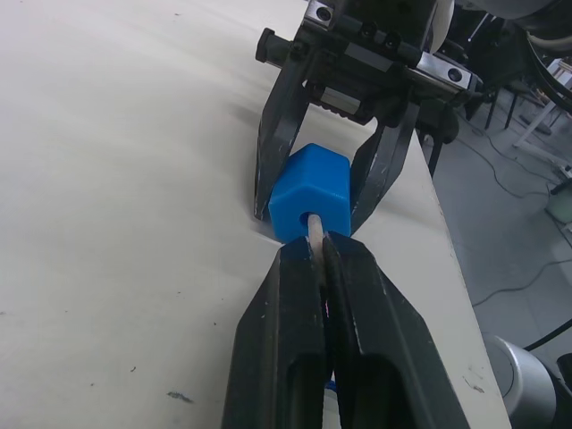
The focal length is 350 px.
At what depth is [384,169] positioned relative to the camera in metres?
0.141

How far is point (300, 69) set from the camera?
0.143m

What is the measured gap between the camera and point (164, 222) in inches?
5.06

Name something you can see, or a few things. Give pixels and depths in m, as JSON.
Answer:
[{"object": "blue block", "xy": [308, 194], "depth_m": 0.124}]

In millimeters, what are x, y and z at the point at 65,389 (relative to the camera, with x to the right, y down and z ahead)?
(-54, 43, 85)

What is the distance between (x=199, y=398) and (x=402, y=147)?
0.118 metres

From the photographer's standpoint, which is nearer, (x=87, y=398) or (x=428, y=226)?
(x=87, y=398)

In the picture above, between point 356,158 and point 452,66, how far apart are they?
0.054 metres

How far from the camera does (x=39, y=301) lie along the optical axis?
96mm

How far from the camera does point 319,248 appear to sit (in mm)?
100

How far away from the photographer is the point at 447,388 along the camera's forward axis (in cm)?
5.6

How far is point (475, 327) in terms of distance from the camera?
0.150 m

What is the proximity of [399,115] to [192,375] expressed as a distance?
0.408 feet

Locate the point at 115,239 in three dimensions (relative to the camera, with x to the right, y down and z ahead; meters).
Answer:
(-0.057, 0.009, 0.117)

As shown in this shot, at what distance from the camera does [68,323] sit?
94 mm

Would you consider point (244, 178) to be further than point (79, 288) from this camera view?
Yes

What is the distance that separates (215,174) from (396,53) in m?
0.089

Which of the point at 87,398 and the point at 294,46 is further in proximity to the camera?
the point at 294,46
